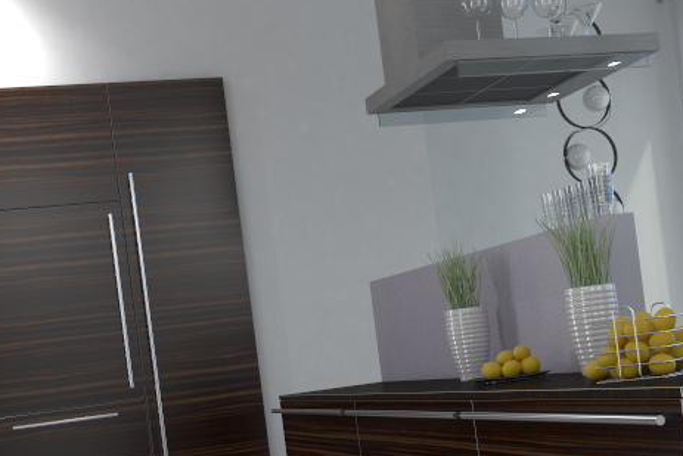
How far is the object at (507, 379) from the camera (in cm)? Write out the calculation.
Edge pixels: (474, 380), (550, 370)
Actual span ≈ 23.4 cm
Span in the image = √((550 - 474)² + (380 - 370)²) = 77 px
Focal length ≈ 1310 px
Depth = focal length · actual span / span in the image = 1310 · 23.4 / 77 = 398.1 cm
